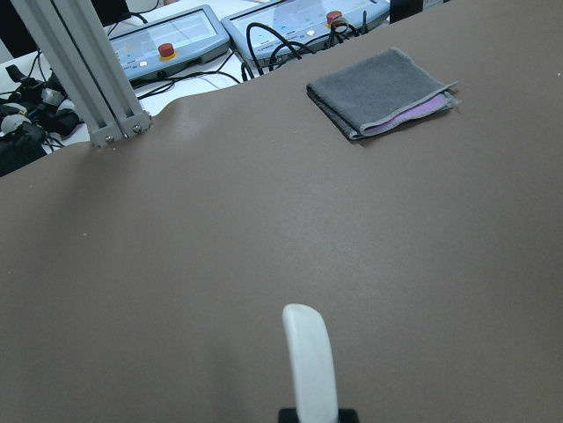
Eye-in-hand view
From where the camera sits, does the surface at (225, 25) lie nearer than the surface at (47, 269)? no
Camera-to-surface at (478, 155) range? Report lengths in centimeters. Digits only. 37.5
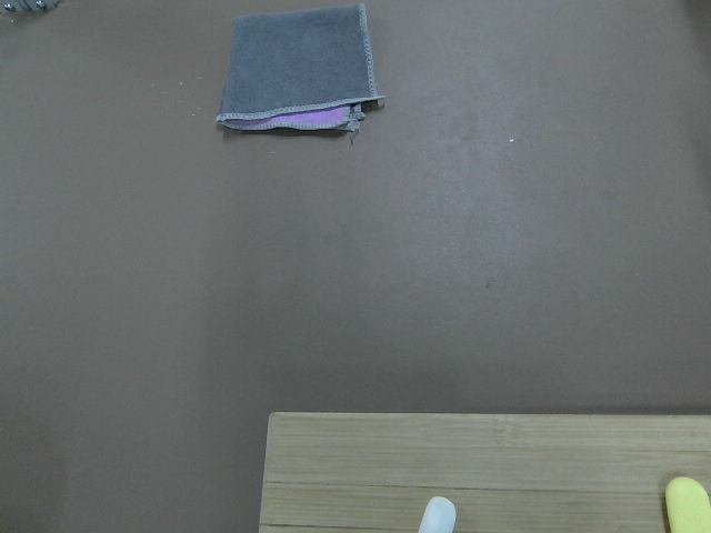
From where the camera sits, does the surface at (137, 222) lie nearer than the surface at (468, 382)? no
Camera-to-surface at (521, 241) range? Report lengths in centimeters. Digits only. 36.9
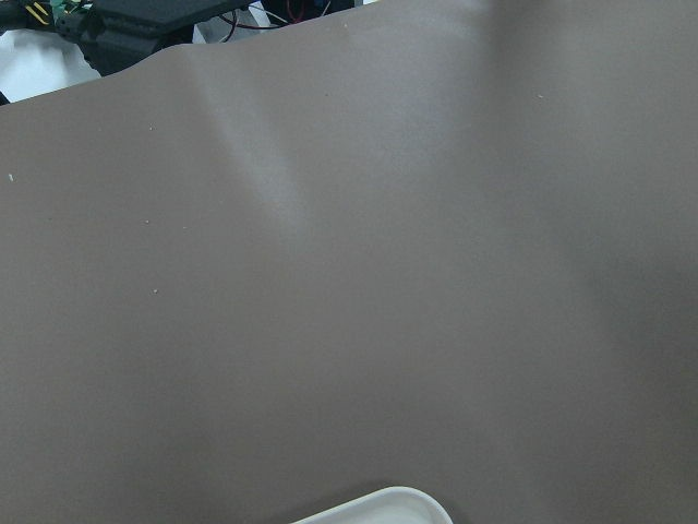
Camera-to-surface at (81, 177) range? Report lengths in centimeters. Digits only. 40.2
